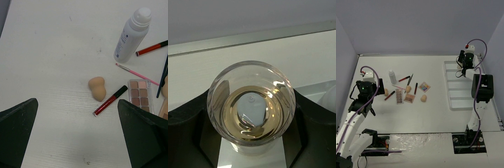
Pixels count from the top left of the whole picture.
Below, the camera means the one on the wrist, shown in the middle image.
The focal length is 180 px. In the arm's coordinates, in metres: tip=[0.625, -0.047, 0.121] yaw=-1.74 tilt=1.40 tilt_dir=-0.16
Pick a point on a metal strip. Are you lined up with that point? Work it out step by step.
Metal strip: pixel (244, 39)
Where the gripper would land if lowered straight down: (254, 116)
Error right in the picture ~ -0.019 m
Error up in the picture ~ 0.139 m
Picture right, in the arm's axes = (cos(yaw), sin(yaw)) = (cos(-1.74), sin(-1.74)) = (-0.168, -0.986)
Picture up, in the arm's axes = (-sin(yaw), cos(yaw)) = (0.986, -0.168)
Move = error right * picture right + error up * picture up = -0.019 * (-0.168, -0.986) + 0.139 * (0.986, -0.168) = (0.140, -0.005) m
New position = tip + move = (0.625, -0.047) + (0.140, -0.005) = (0.765, -0.052) m
Distance to move = sqrt(0.140**2 + (-0.005)**2) = 0.140 m
Lined up (within 0.02 m)? 0.140 >= 0.02, so no
